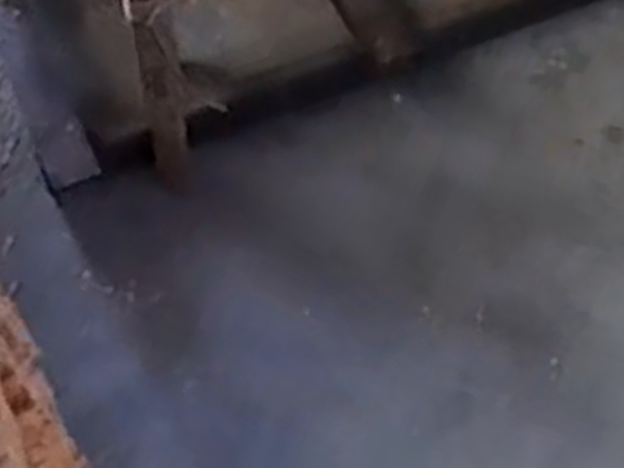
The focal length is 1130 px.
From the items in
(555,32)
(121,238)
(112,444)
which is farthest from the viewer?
(555,32)

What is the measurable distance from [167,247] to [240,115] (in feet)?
0.797

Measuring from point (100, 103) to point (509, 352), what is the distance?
626 millimetres

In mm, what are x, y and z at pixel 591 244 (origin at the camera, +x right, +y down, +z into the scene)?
(351, 13, 1411)

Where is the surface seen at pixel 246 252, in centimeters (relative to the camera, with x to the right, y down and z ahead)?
(-8.4, 2.3, 145.5)

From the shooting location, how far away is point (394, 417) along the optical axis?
1.280 meters

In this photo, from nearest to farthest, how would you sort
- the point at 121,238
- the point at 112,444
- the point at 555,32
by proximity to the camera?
the point at 112,444, the point at 121,238, the point at 555,32

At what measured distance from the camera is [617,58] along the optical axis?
5.228 feet

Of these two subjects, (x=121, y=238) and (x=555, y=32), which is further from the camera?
(x=555, y=32)

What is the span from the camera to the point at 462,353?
132.8 centimetres

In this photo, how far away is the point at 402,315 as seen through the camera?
53.96 inches

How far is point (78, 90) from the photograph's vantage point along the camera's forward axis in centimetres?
149.3

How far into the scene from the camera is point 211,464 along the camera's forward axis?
4.177 ft

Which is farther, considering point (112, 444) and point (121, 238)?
point (121, 238)

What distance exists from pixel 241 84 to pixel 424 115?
0.264m

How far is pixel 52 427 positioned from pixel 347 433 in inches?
21.60

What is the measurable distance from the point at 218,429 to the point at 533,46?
28.49 inches

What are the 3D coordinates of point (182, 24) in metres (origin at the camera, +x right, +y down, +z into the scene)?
(-0.190, -0.307, 1.654)

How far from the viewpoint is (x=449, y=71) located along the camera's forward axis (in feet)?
5.230

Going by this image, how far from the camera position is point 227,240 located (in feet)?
4.823

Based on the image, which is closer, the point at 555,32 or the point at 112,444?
the point at 112,444

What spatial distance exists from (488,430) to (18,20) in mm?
854

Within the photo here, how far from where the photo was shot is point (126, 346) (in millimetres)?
1363
